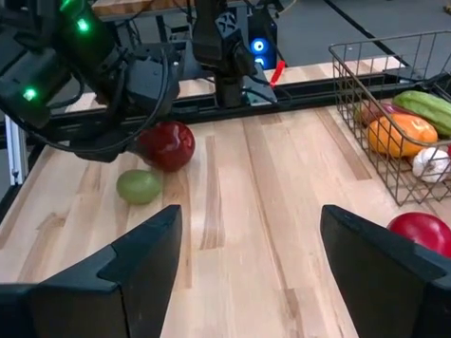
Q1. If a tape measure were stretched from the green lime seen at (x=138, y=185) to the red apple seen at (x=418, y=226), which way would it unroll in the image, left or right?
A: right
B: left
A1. A: right

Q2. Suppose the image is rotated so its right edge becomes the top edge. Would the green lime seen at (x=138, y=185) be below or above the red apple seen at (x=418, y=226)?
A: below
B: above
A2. A: below

